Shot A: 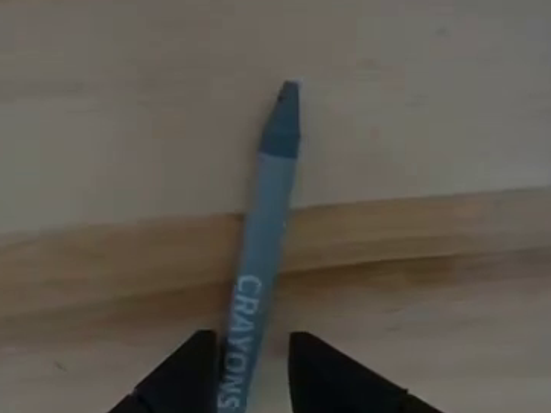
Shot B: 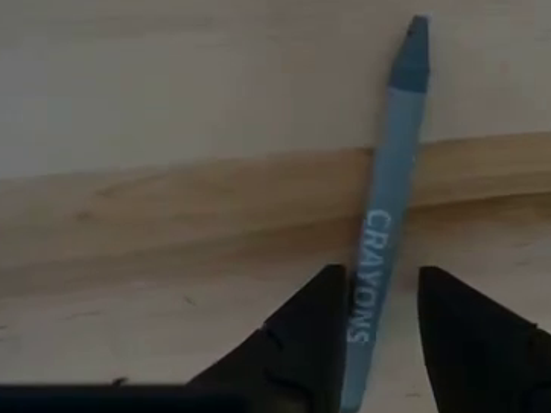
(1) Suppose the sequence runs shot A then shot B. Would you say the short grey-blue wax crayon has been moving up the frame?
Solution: yes
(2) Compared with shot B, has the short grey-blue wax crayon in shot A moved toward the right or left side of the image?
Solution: left
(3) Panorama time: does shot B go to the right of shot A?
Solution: no
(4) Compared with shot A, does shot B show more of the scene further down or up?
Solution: down
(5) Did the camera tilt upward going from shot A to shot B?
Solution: no
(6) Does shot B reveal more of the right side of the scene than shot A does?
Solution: no
